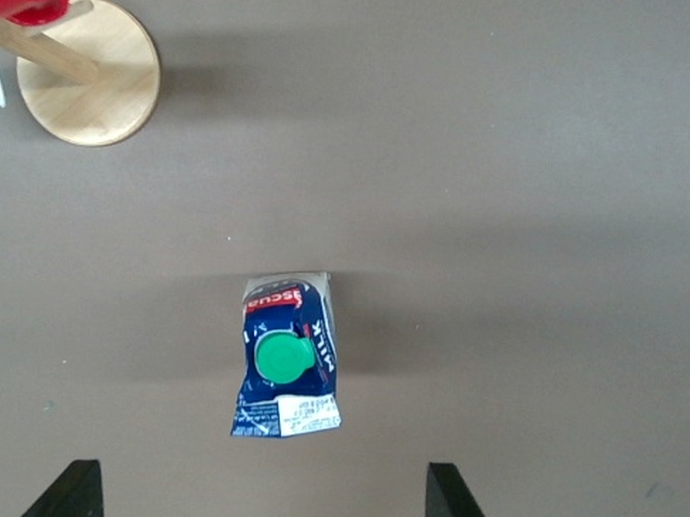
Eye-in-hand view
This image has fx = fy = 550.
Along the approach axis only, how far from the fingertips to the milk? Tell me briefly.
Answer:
Approximately 7.0in.
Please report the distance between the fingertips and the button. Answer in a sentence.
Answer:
There isn't a button in this view.
